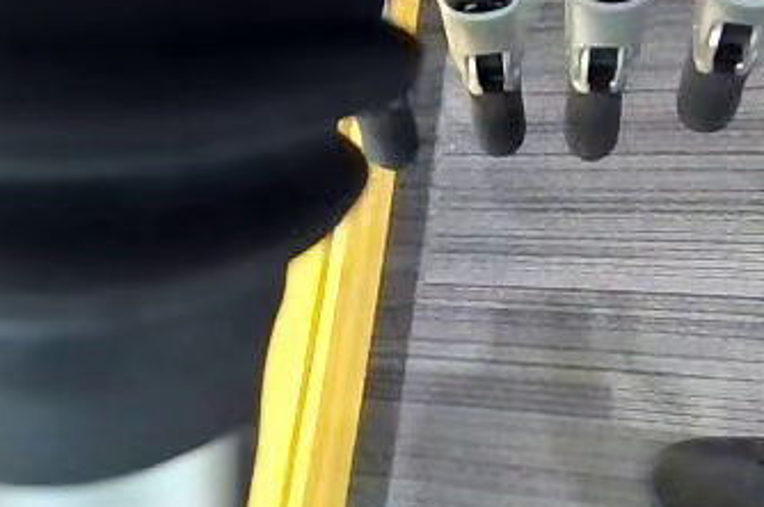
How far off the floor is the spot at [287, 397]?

Approximately 20.0 cm

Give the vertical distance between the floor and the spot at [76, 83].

Approximately 59.2 cm

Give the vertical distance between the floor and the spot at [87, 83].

Approximately 59.1 cm

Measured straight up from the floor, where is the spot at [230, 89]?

Approximately 58.4 cm

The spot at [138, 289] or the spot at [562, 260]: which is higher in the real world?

The spot at [138, 289]

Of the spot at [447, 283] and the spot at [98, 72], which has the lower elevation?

The spot at [447, 283]

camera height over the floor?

Approximately 62.9 cm

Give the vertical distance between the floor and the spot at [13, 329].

Approximately 58.3 cm

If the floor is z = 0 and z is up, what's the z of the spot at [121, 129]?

Approximately 58.8 cm

